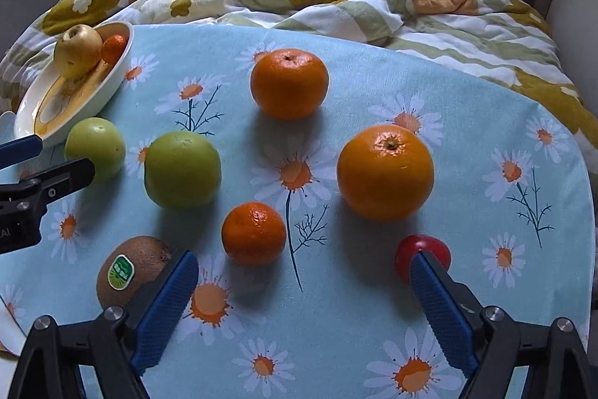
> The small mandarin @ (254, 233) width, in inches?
1.4 inches or so.
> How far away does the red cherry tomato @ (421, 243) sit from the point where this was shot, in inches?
It's 5.8 inches away.
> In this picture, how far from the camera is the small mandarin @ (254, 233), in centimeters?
About 14.7 centimeters from the camera.
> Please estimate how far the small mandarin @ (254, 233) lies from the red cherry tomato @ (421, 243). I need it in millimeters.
I'd say 92 millimeters.
